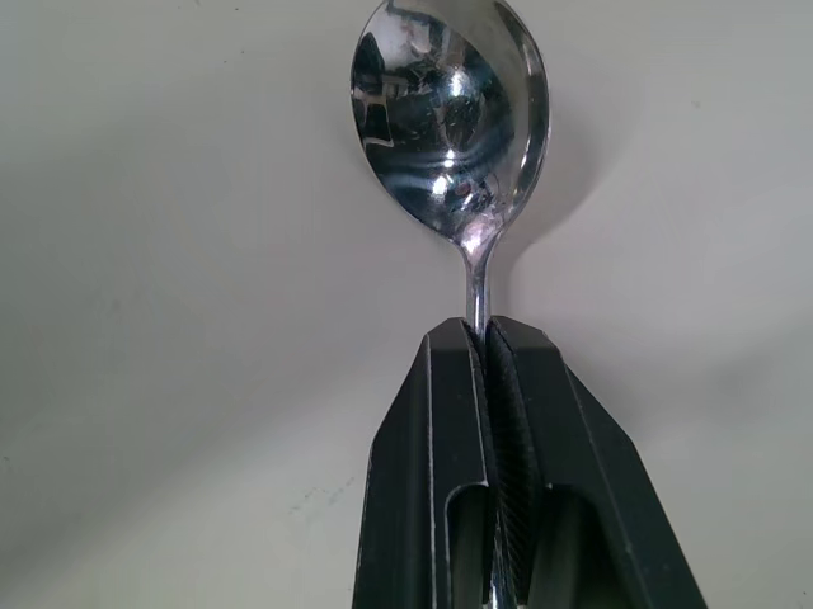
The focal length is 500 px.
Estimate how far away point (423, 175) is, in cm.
10.3
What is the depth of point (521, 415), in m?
0.066
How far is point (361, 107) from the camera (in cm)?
10.4
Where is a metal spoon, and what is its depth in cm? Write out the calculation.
Position in the image: (451, 122)
Opposite edges: (371, 166), (541, 166)
Span in pixels = 541 - 371 = 170 px
Physical span ~ 3.5 cm
Depth = focal length * physical span / span in pixels = 500 * 3.5 / 170 = 10.3 cm
